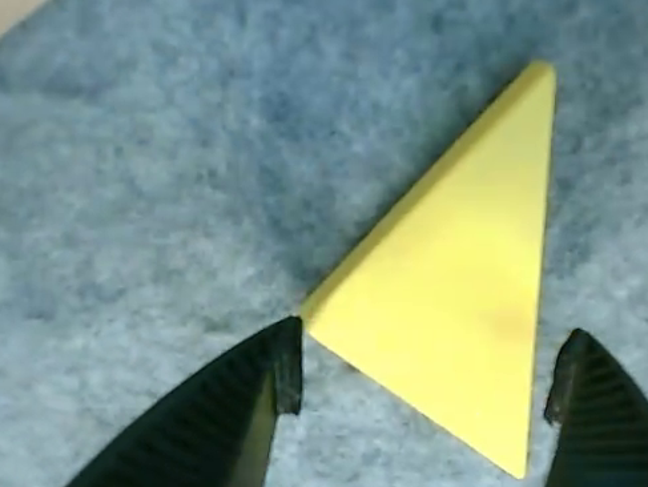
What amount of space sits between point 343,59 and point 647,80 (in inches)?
2.33

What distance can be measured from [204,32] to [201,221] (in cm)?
3.7

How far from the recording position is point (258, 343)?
0.111 meters

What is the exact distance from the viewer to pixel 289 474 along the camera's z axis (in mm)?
151

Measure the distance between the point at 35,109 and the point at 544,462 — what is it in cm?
14.1

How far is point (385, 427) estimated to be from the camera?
5.76 inches

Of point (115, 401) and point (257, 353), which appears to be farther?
point (115, 401)

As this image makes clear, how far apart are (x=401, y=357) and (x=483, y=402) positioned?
2.5 centimetres

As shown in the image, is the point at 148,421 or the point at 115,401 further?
the point at 115,401

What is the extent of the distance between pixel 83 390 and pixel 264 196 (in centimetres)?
6.2

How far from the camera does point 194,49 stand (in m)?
0.109

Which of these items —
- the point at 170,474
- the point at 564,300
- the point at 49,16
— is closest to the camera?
the point at 170,474

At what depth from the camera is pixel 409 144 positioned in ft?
0.385

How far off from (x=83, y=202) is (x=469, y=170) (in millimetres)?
76

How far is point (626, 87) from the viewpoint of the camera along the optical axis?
11.5 cm

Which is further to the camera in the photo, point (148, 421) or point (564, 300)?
point (564, 300)

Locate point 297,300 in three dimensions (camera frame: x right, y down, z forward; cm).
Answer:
(-0.6, 1.2, 13.1)

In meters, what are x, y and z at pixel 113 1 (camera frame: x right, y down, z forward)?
(-0.037, -0.042, 0.105)

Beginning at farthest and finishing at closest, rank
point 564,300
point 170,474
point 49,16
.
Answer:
1. point 564,300
2. point 49,16
3. point 170,474

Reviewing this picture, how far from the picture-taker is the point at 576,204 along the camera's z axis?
12.4cm

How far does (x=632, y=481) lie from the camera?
0.083m

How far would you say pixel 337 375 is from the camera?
0.457 ft

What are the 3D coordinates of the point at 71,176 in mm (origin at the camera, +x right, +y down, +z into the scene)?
(-49, -13, 118)
